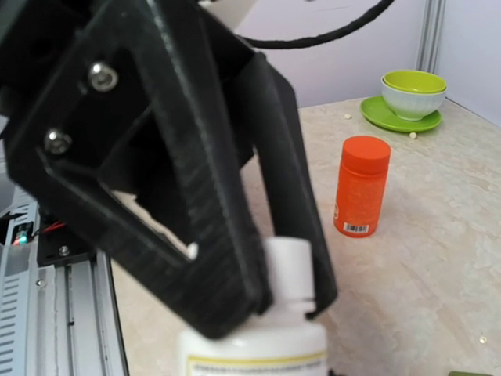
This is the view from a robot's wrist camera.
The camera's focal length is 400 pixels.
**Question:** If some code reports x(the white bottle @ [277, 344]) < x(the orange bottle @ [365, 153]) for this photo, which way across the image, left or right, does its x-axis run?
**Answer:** Right.

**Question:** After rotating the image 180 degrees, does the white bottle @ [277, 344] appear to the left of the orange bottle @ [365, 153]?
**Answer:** No.

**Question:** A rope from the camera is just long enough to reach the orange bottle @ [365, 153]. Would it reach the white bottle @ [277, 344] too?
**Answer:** Yes.

